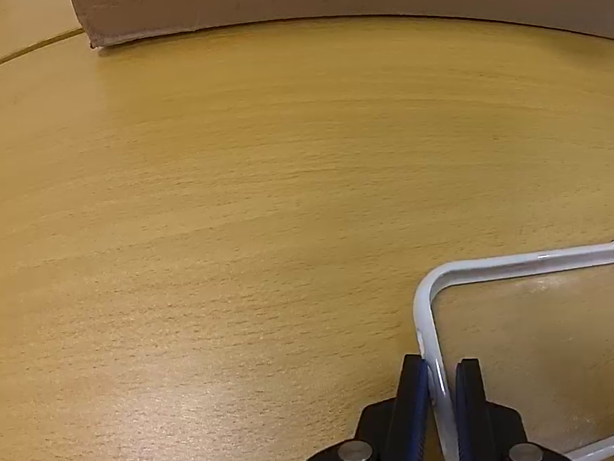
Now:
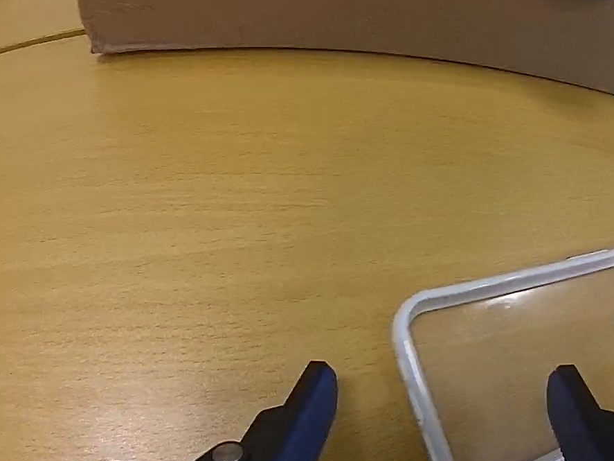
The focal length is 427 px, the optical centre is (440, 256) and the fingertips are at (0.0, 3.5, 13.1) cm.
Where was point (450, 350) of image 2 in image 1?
[475, 330]
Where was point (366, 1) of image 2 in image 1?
out of view
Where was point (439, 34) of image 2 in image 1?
out of view
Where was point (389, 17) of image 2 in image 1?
out of view
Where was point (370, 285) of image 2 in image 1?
[388, 254]
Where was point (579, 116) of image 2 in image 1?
[595, 68]
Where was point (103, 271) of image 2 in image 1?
[113, 258]
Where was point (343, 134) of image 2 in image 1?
[350, 98]
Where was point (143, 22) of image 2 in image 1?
[138, 11]
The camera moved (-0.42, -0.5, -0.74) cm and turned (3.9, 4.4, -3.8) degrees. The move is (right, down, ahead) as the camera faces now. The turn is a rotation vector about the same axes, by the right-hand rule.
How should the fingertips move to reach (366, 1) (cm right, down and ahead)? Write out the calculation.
Same point in image 1: out of view, so can't triangulate
Depth by eye ≈ 17.2 cm
Right of the camera ≈ -3.5 cm
Down from the camera ≈ -12.0 cm
Offset = (right, down, depth) - fingertips = (-3.5, -12.0, 17.2) - (0.0, 3.5, 13.1) = (-3.5, -15.5, 4.1) cm
Between the fingers? no
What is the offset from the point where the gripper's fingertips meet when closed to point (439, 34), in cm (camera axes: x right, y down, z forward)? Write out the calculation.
Same point in image 1: out of view, so can't triangulate
Depth by eye ≈ 20.2 cm
Right of the camera ≈ -0.1 cm
Down from the camera ≈ -11.6 cm
Offset = (right, down, depth) - fingertips = (-0.1, -11.6, 20.2) - (0.0, 3.5, 13.1) = (-0.1, -15.1, 7.1) cm
Between the fingers? no
